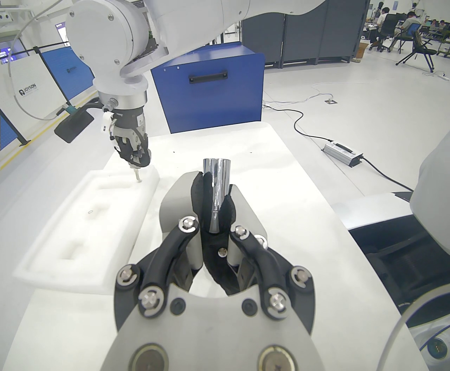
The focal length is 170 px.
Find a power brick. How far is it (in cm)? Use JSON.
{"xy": [342, 153], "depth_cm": 129.3}
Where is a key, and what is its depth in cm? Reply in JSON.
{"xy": [137, 176], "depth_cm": 40.9}
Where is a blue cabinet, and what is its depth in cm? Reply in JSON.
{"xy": [210, 87], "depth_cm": 62.3}
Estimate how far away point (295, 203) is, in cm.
35.9
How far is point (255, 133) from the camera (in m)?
0.592
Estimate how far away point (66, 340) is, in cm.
22.3
